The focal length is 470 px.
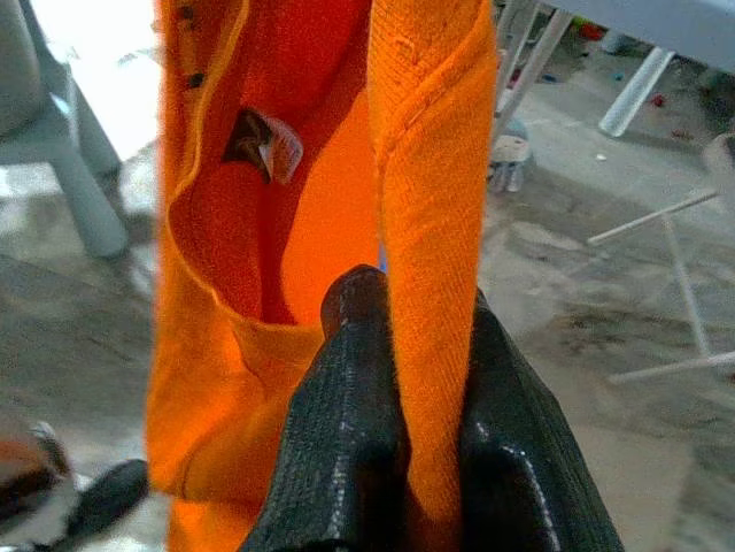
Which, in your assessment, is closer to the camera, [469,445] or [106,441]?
[469,445]

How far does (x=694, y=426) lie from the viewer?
37.00 inches

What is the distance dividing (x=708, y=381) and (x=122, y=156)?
1.39 meters

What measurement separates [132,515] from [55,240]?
21.61 inches

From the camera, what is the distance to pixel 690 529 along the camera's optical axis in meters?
0.84

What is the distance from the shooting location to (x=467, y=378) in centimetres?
6.1

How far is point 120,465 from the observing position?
733 millimetres

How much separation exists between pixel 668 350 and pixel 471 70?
1200mm

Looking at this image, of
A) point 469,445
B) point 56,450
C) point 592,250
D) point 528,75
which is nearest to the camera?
point 469,445

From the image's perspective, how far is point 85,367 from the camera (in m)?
0.83

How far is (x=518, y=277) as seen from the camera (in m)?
1.08

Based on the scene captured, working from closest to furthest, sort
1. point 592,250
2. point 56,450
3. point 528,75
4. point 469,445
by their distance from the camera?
1. point 469,445
2. point 56,450
3. point 528,75
4. point 592,250

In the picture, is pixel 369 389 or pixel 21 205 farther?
pixel 21 205

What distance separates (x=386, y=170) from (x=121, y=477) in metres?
0.81

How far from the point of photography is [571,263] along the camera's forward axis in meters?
1.14

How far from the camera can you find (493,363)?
0.06m

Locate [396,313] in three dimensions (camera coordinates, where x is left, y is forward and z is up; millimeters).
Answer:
(-4, 61, -6)

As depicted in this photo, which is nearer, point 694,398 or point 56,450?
point 56,450

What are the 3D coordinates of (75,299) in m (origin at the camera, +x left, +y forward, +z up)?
(0.539, 0.883, -0.060)

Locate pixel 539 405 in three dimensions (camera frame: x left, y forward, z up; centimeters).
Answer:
(-2.2, 5.8, -1.7)

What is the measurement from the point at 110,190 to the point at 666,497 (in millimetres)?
1259

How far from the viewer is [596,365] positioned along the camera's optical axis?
0.98 meters

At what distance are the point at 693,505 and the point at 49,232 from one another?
4.360 ft
